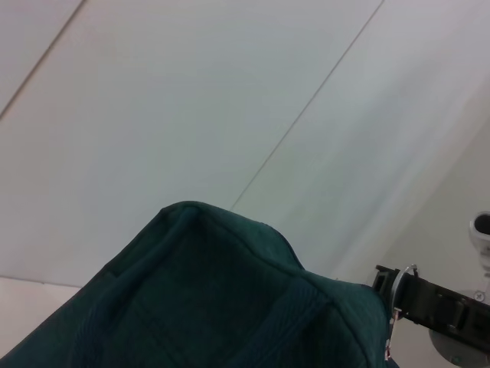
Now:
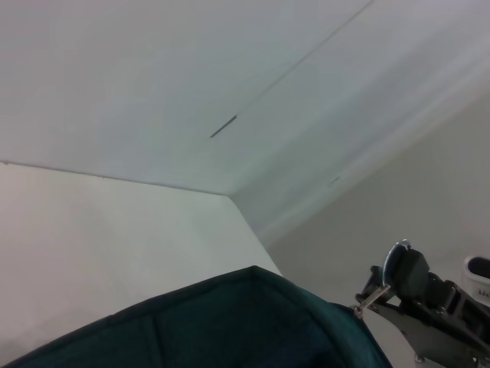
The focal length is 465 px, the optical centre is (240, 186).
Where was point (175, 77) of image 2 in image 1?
[171, 189]
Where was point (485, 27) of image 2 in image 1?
[412, 116]
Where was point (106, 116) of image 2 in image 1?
[122, 230]
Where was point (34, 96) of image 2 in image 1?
[69, 219]
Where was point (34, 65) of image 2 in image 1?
[68, 191]
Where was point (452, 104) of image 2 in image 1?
[417, 190]
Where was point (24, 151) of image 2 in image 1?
[61, 272]
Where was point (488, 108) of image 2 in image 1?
[452, 188]
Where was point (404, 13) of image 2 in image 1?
[336, 113]
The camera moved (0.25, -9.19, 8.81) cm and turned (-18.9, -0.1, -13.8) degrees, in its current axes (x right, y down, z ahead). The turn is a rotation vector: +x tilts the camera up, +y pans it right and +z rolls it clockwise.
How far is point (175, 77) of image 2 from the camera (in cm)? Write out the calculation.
Same point in image 1: (171, 189)
Lens distortion: small
Corrected for the turn = (171, 189) rotated by (18.9, 0.1, 13.8) degrees = (188, 14)
Disparity in y = 14 - 77 = -63 px
Pixels from centre = 14 - 186 = -172 px
Depth = (focal length × move down - pixels from centre × move ahead) / disparity = (465 × (-9.19) - (-172) × 8.81) / (-63) = (-4273.35 - (-1515.32)) / (-63) = -2758.03 / (-63) = 43.8 cm
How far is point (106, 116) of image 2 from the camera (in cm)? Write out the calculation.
Same point in image 1: (122, 230)
Lens distortion: small
Corrected for the turn = (122, 230) rotated by (18.9, 0.1, 13.8) degrees = (130, 45)
Disparity in y = 45 - 116 = -71 px
Pixels from centre = 45 - 186 = -141 px
Depth = (focal length × move down - pixels from centre × move ahead) / disparity = (465 × (-9.19) - (-141) × 8.81) / (-71) = (-4273.35 - (-1242.21)) / (-71) = -3031.14 / (-71) = 42.7 cm
